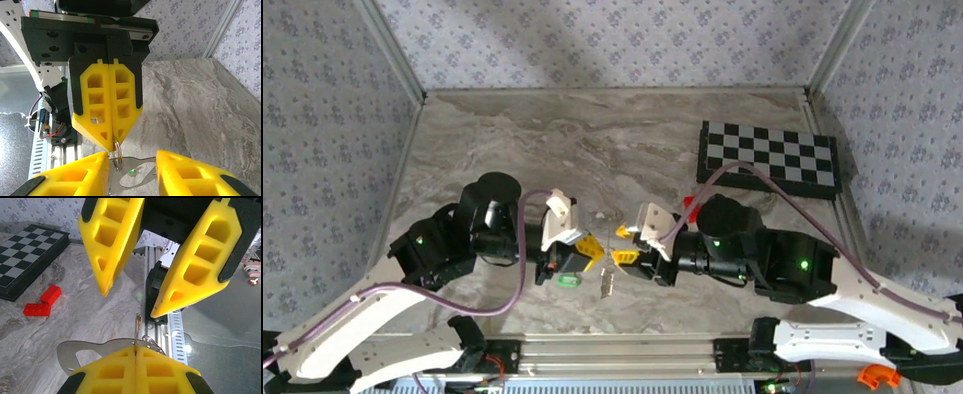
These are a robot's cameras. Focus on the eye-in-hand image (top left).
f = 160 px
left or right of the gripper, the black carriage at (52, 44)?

left

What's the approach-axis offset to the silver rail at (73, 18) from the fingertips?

approximately 5 centimetres

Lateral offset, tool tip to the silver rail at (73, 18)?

left by 4 centimetres

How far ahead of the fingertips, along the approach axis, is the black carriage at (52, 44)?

approximately 5 centimetres

